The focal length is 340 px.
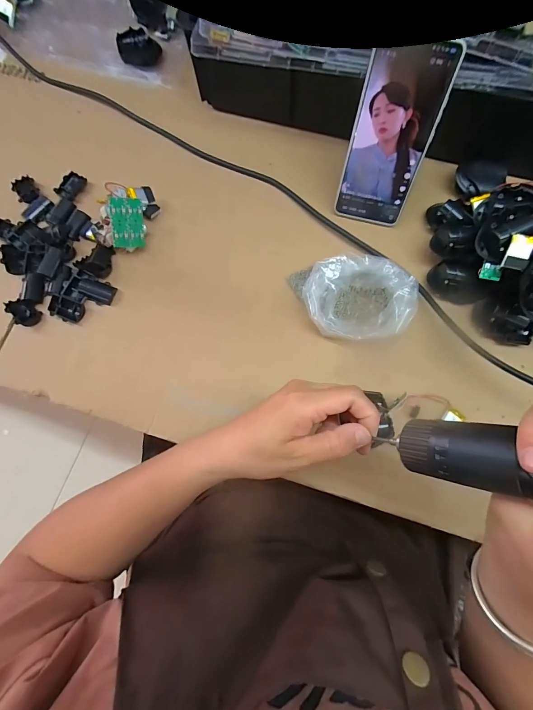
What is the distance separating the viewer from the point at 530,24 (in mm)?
281

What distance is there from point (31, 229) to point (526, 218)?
0.55 metres

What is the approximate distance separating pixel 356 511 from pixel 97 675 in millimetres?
304

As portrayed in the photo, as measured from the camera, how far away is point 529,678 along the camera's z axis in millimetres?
214

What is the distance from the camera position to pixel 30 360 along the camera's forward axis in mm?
378

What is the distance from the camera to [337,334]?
0.35 metres

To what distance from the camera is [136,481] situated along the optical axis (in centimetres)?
29.2

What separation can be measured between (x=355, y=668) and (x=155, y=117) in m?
0.61

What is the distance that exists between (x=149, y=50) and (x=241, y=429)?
574 mm

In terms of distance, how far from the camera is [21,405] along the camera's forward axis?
1153mm

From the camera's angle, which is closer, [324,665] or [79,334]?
[324,665]

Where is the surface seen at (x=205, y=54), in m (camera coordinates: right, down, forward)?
(-0.064, -0.316, 0.353)

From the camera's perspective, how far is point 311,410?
9.29 inches

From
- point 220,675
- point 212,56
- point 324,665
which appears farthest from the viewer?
point 212,56

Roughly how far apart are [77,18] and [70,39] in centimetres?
4.7

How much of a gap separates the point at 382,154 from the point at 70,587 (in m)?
0.50

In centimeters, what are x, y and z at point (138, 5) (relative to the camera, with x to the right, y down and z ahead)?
(-18.1, -49.5, 47.5)

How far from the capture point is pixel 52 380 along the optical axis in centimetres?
37.3

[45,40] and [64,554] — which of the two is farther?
[45,40]

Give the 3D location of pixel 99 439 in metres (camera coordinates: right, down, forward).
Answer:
(-0.550, 0.279, 1.104)

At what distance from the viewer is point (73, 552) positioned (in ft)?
0.93

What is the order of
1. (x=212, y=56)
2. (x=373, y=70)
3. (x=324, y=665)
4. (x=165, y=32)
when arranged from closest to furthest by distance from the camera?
1. (x=324, y=665)
2. (x=373, y=70)
3. (x=212, y=56)
4. (x=165, y=32)

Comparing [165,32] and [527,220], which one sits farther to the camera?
[165,32]
